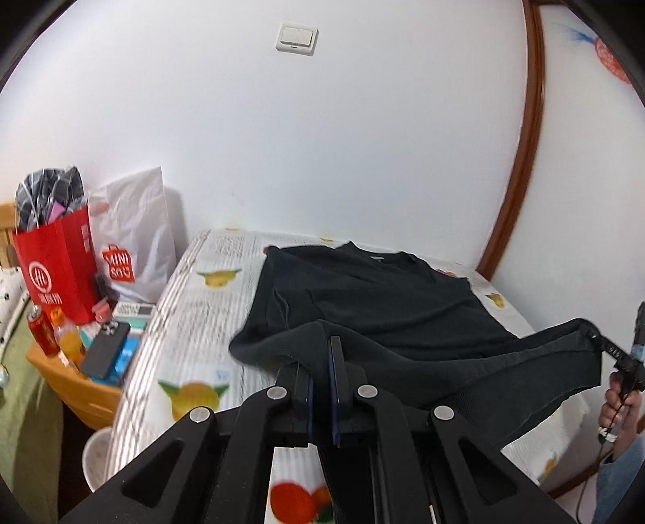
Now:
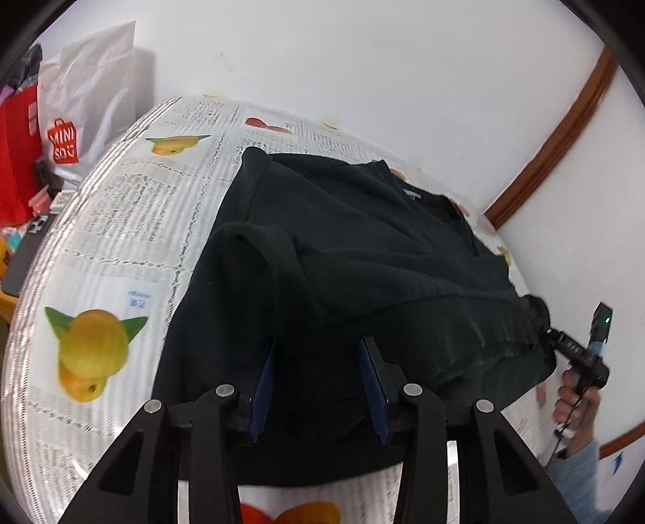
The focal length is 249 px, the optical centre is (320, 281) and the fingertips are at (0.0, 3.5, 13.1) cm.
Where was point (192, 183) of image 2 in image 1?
[239, 306]
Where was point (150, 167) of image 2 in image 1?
[207, 296]
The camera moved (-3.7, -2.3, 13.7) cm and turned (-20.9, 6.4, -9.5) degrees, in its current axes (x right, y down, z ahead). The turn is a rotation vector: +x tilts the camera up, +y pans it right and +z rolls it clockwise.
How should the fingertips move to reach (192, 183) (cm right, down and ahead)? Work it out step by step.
Same point in image 1: (239, 306)
Lens distortion: too large to triangulate
Depth by eye ≈ 20.6 cm
Right of the camera ≈ -12.4 cm
Down from the camera ≈ -9.6 cm
From the fingertips = (right, down, depth) - fingertips = (-12.4, -9.6, 20.6) - (0.0, 3.5, 13.1) = (-12.4, -13.1, 7.5) cm
Is that point where the fingertips would close? no
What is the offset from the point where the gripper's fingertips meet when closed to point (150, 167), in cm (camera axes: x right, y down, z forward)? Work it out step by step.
Same point in image 1: (207, 296)
Lens distortion: too large to triangulate
Depth by eye ≈ 19.2 cm
Right of the camera ≈ -17.5 cm
Down from the camera ≈ -11.7 cm
From the fingertips = (right, down, depth) - fingertips = (-17.5, -11.7, 19.2) - (0.0, 3.5, 13.1) = (-17.5, -15.2, 6.1) cm
Is that point where the fingertips would close? no
